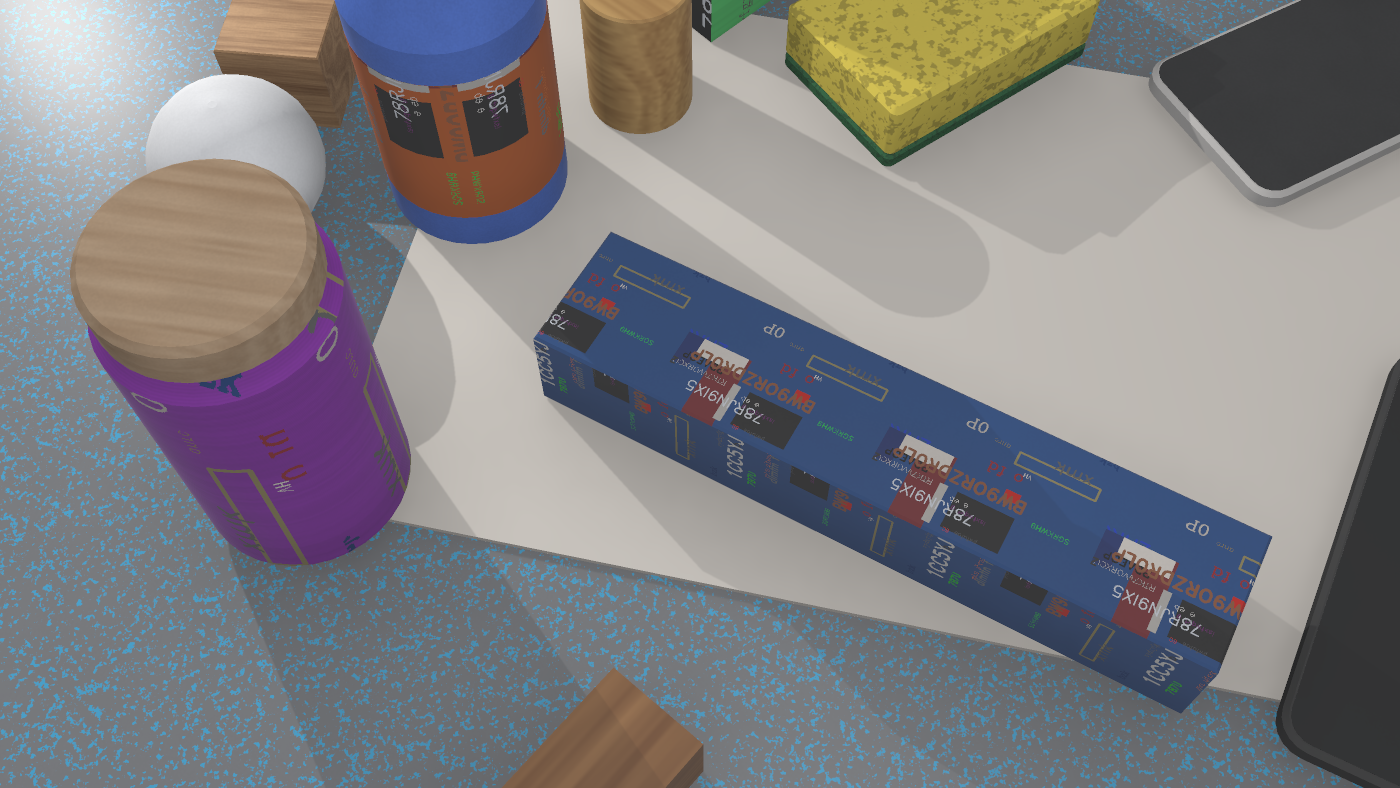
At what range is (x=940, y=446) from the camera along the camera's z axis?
0.416 metres

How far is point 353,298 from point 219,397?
0.048 metres

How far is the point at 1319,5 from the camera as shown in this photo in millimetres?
539

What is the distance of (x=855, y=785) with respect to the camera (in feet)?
1.333

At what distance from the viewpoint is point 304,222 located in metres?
0.349

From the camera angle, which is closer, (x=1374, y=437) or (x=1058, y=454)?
(x=1058, y=454)

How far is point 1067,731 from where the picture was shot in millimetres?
414

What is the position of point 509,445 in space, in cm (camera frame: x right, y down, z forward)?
(-6.0, 1.6, 45.7)

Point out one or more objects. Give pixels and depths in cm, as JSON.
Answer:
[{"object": "box", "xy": [905, 470], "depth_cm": 41.3}, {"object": "block", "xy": [291, 52], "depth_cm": 49.3}]

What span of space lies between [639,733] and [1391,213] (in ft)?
1.046

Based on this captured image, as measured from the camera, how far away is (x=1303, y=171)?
0.500 metres

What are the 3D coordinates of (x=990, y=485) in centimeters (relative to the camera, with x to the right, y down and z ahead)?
(8.2, 2.6, 41.0)

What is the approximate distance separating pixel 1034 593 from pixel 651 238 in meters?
0.181

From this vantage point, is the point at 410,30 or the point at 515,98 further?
the point at 515,98

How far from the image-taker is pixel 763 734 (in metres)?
0.413

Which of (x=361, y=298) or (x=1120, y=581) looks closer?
(x=1120, y=581)

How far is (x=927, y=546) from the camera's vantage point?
411 millimetres

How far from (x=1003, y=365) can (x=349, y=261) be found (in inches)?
8.74
